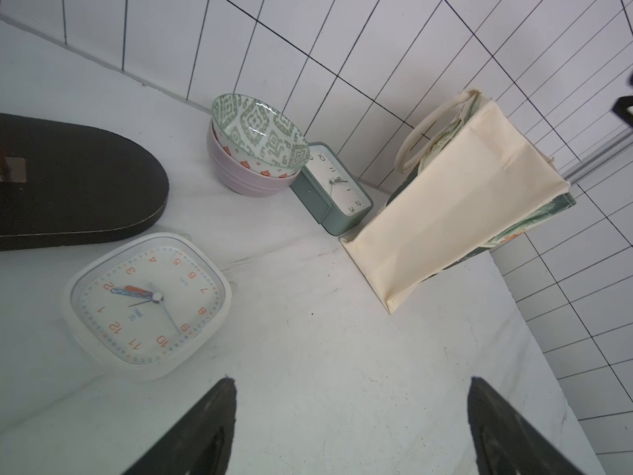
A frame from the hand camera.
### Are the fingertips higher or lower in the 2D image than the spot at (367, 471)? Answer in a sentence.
In the 2D image, the fingertips appear higher than the spot at (367, 471).

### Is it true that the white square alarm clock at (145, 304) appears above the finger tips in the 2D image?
Yes.

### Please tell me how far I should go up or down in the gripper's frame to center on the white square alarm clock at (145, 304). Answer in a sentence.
The gripper's vertical error to the white square alarm clock at (145, 304), expressed in its own frame, is 4.2 cm down.

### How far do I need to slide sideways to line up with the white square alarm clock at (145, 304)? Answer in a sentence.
The arm's lateral step to align the jaws with the white square alarm clock at (145, 304) is 14.9 cm left.

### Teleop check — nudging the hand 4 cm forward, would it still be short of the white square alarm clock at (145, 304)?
Yes

